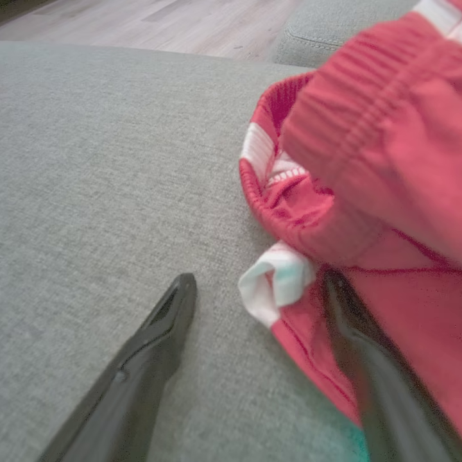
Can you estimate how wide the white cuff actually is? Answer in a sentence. I'd estimate 0.022 m.
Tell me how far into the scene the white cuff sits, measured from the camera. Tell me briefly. 0.088 m, roughly.
